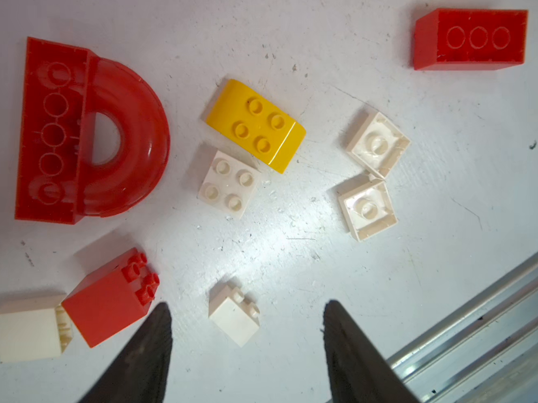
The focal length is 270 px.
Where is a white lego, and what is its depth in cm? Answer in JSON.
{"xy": [229, 186], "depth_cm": 16.9}
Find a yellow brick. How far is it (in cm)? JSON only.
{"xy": [245, 117], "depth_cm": 16.6}
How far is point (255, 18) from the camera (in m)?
0.178
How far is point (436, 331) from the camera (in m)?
0.216
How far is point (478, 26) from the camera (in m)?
0.172
